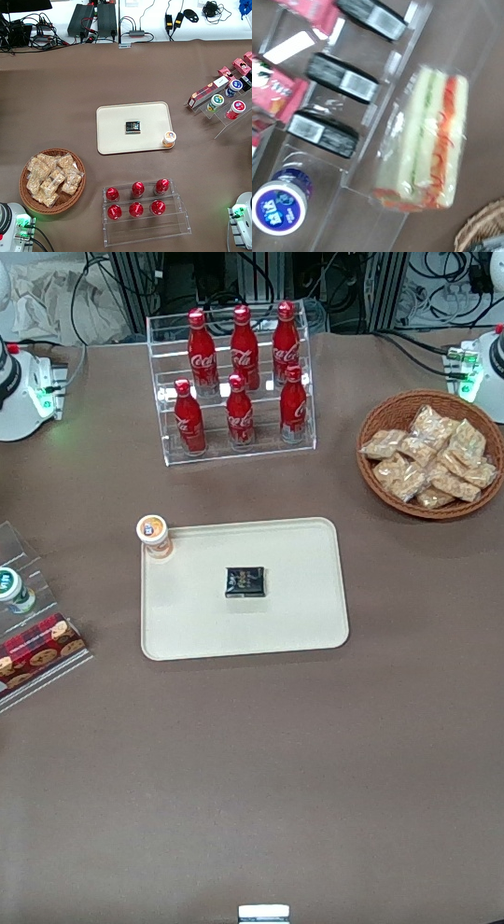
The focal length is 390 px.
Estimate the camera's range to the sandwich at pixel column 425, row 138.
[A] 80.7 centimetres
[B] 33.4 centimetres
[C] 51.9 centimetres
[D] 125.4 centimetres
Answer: B
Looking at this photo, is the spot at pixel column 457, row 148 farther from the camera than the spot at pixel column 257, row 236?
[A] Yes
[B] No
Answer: B
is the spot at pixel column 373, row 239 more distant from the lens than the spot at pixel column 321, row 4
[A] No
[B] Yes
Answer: B
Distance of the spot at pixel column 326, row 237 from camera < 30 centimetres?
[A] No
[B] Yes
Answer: A
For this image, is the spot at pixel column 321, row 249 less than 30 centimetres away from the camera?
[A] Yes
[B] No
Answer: B
